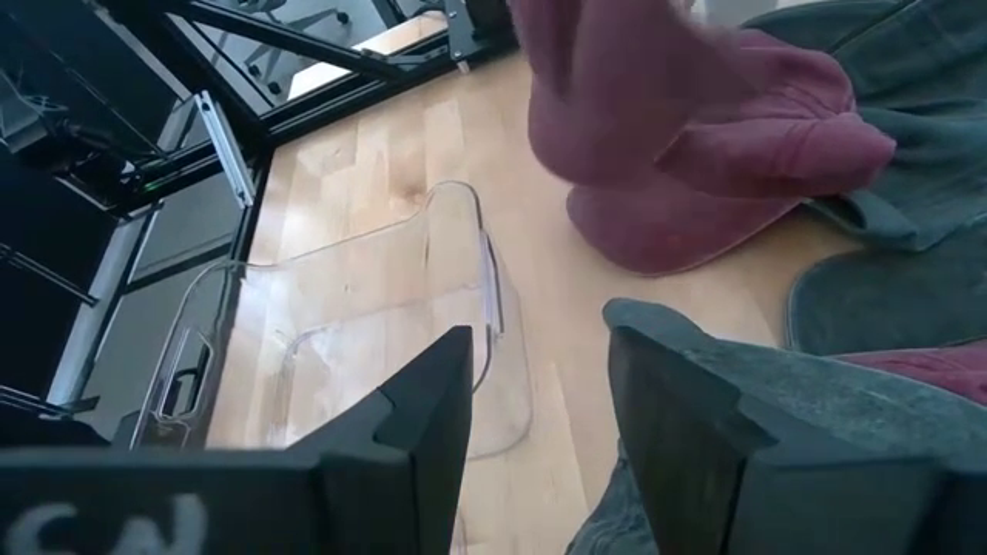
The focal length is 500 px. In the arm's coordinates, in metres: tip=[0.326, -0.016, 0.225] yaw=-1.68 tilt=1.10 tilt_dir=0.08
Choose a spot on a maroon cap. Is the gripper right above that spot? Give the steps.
Maroon cap: pixel (950, 369)
Where the gripper would land: (638, 536)
Offset right in the image ≈ 0.148 m
Offset up in the image ≈ 0.056 m
Image right, in the arm's axes = (cos(yaw), sin(yaw)) = (cos(-1.68), sin(-1.68)) = (-0.109, -0.994)
Image up, in the arm's axes = (-sin(yaw), cos(yaw)) = (0.994, -0.109)
Move = offset right × image right + offset up × image up = 0.148 × (-0.109, -0.994) + 0.056 × (0.994, -0.109) = (0.040, -0.153) m
Goal = tip + move = (0.326, -0.016) + (0.040, -0.153) = (0.366, -0.169) m
Length of the move = √(0.040² + (-0.153)²) = 0.158 m
Lined up (within 0.02 m)? 0.158 ≥ 0.02, so no
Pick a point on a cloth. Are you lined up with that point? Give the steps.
Cloth: pixel (910, 56)
Where the gripper would land: (638, 536)
Offset right in the image ≈ 0.245 m
Offset up in the image ≈ 0.295 m
Image right, in the arm's axes = (cos(yaw), sin(yaw)) = (cos(-1.68), sin(-1.68)) = (-0.109, -0.994)
Image up, in the arm's axes = (-sin(yaw), cos(yaw)) = (0.994, -0.109)
Move = offset right × image right + offset up × image up = 0.245 × (-0.109, -0.994) + 0.295 × (0.994, -0.109) = (0.267, -0.276) m
Goal = tip + move = (0.326, -0.016) + (0.267, -0.276) = (0.593, -0.292) m
Length of the move = √(0.267² + (-0.276)²) = 0.384 m
Lined up (within 0.02 m)? 0.384 ≥ 0.02, so no
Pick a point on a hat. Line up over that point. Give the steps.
Hat: pixel (879, 299)
Where the gripper would land: (638, 536)
Offset right in the image ≈ 0.159 m
Offset up in the image ≈ 0.126 m
Image right, in the arm's axes = (cos(yaw), sin(yaw)) = (cos(-1.68), sin(-1.68)) = (-0.109, -0.994)
Image up, in the arm's axes = (-sin(yaw), cos(yaw)) = (0.994, -0.109)
Move = offset right × image right + offset up × image up = 0.159 × (-0.109, -0.994) + 0.126 × (0.994, -0.109) = (0.108, -0.172) m
Goal = tip + move = (0.326, -0.016) + (0.108, -0.172) = (0.434, -0.188) m
Length of the move = √(0.108² + (-0.172)²) = 0.203 m
Lined up before the move (within 0.02 m)? 0.203 ≥ 0.02, so no
